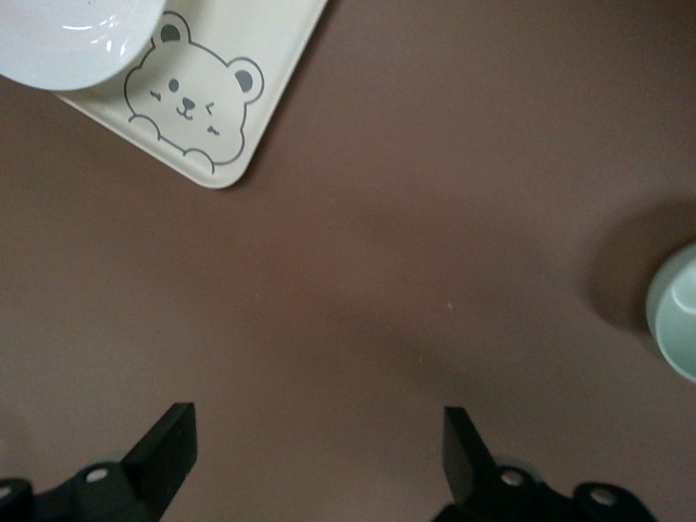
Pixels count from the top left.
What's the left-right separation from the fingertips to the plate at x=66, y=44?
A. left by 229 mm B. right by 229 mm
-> A. left by 229 mm
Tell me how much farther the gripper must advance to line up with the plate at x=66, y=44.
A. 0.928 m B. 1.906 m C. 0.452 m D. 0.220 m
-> D. 0.220 m
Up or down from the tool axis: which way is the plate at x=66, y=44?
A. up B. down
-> A. up
